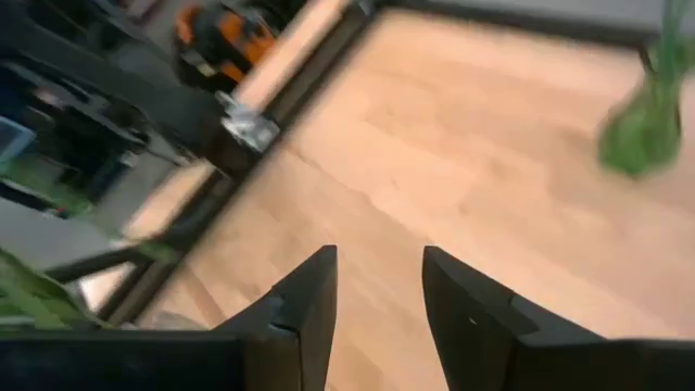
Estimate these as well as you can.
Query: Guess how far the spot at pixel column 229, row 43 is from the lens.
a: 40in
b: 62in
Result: b
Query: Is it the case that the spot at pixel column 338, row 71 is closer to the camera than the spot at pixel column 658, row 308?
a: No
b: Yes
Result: a
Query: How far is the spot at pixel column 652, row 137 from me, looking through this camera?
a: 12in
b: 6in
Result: a
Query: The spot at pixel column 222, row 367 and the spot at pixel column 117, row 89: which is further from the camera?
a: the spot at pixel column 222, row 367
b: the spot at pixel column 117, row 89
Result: b
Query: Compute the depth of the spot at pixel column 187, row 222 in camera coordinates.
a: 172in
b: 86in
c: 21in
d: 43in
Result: c
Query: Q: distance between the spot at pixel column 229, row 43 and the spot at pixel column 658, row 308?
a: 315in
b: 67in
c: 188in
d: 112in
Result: b
